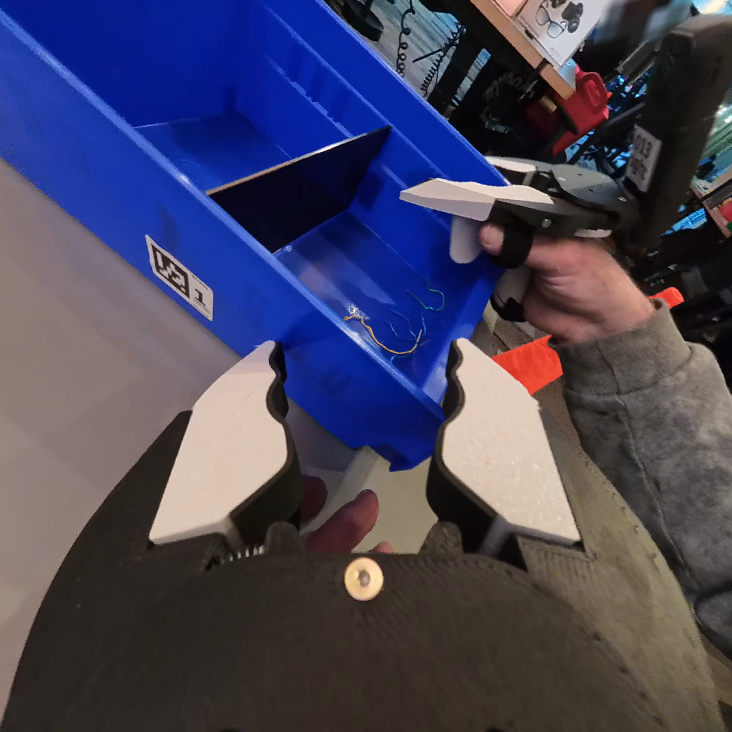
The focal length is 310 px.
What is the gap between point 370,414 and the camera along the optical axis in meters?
0.145

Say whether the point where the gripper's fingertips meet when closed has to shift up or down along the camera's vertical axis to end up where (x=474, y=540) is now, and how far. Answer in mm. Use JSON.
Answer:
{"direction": "down", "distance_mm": 49}

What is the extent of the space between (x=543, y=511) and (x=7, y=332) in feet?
0.727

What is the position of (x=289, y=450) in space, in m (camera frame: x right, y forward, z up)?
(-0.019, 0.076, -0.021)

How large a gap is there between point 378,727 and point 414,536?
171 millimetres

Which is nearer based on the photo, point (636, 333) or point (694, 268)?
point (636, 333)

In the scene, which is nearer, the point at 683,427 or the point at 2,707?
the point at 2,707

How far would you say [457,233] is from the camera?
235mm

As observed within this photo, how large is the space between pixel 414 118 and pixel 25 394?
0.941 ft

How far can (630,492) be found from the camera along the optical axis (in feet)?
0.912

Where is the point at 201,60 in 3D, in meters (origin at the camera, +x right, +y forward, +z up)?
(-0.123, 0.229, 0.229)

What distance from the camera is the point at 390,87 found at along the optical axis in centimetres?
22.3

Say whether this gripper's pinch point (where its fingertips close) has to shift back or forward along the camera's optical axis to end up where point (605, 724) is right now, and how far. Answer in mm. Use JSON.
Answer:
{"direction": "back", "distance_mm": 106}

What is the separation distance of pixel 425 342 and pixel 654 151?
0.186m

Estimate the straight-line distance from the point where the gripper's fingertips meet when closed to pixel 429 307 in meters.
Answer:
0.156

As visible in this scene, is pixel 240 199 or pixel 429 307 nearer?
pixel 240 199

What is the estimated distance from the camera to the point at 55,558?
12.0 cm

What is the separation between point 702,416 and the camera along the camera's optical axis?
244mm

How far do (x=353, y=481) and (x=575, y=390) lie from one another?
0.770 feet

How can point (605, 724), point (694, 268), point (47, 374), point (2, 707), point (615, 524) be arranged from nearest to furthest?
1. point (605, 724)
2. point (615, 524)
3. point (2, 707)
4. point (47, 374)
5. point (694, 268)

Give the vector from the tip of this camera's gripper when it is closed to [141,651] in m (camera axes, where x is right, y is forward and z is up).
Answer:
(-0.031, -0.101, -0.049)

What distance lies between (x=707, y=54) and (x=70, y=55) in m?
0.339

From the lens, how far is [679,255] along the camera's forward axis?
2.498m

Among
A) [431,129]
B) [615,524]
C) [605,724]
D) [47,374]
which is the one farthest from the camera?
[431,129]

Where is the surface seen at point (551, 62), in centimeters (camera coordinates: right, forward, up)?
(64.8, 107.6, 106.4)

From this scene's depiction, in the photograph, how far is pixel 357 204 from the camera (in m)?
0.282

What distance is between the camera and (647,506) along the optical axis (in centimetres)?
27.0
